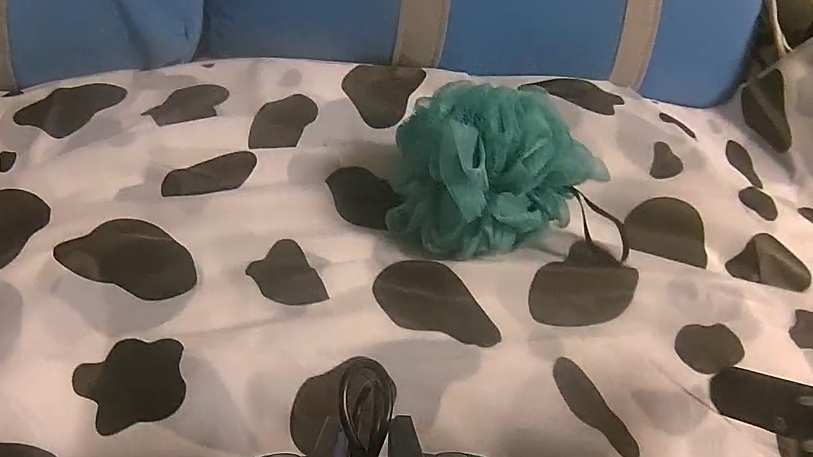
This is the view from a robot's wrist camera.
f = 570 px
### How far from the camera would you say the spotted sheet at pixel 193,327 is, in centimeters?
28.5

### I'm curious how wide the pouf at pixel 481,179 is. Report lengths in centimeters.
11.6

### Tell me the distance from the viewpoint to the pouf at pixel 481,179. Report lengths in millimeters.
302

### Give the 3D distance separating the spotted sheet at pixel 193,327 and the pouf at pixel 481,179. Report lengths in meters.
0.174

